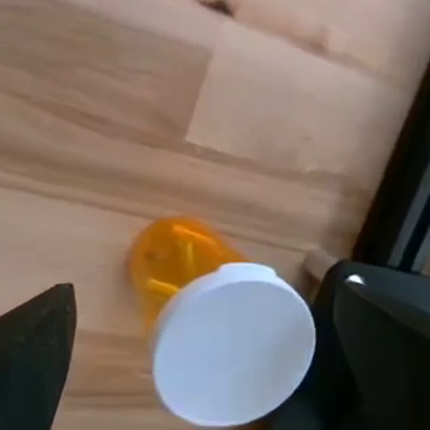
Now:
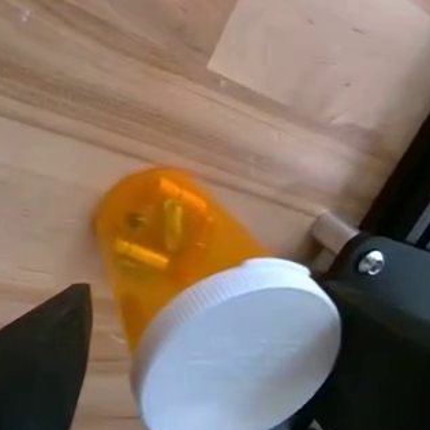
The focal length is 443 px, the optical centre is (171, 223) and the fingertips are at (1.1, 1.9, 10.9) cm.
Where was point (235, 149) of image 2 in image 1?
[225, 201]
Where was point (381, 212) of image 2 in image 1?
[364, 244]
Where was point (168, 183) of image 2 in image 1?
[179, 227]
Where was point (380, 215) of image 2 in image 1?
[364, 246]
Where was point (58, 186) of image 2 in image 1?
[89, 244]
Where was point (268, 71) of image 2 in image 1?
[236, 137]
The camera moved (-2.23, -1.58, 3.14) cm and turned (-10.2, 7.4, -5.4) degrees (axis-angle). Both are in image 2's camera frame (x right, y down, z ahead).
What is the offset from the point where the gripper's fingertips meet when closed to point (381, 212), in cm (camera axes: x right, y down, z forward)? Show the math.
Match in image 1: (364, 244)
Lens distortion: small
Corrected for the turn = (364, 244) rotated by (10.2, -7.4, 5.4) degrees = (301, 180)
Disparity in x = 301 - 381 = -80 px
Pixels from centre = 301 - 171 = 130 px
Depth = (focal length · move right - pixels from centre · move ahead) / disparity = (443 · (-2.23) - 130 · 3.14) / (-80) = (-987.89 - 408.2) / (-80) = -1396.09 / (-80) = 17.5 cm
Right of the camera = (x - centre x) · depth / focal length = (381 - 171) · 17.5 / 443 = 8.3 cm
Down from the camera = (y - centre y) · depth / focal length = (212 - 223) · 17.5 / 443 = -0.4 cm
From the fingertips = (right, down, depth) - fingertips = (8.3, -0.4, 17.5) - (1.1, 1.9, 10.9) = (7.2, -2.3, 6.6) cm
Between the fingers? no
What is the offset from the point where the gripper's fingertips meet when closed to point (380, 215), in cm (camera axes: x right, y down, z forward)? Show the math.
Match in image 1: (364, 246)
Lens distortion: small
Corrected for the turn = (364, 246) rotated by (10.2, -7.4, 5.4) degrees = (300, 182)
Disparity in x = 300 - 380 = -80 px
Pixels from centre = 300 - 171 = 129 px
Depth = (focal length · move right - pixels from centre · move ahead) / disparity = (443 · (-2.23) - 129 · 3.14) / (-80) = (-987.89 - 405.06) / (-80) = -1392.95 / (-80) = 17.4 cm
Right of the camera = (x - centre x) · depth / focal length = (380 - 171) · 17.4 / 443 = 8.2 cm
Down from the camera = (y - centre y) · depth / focal length = (215 - 223) · 17.4 / 443 = -0.3 cm
From the fingertips = (right, down, depth) - fingertips = (8.2, -0.3, 17.4) - (1.1, 1.9, 10.9) = (7.1, -2.2, 6.5) cm
Between the fingers? no
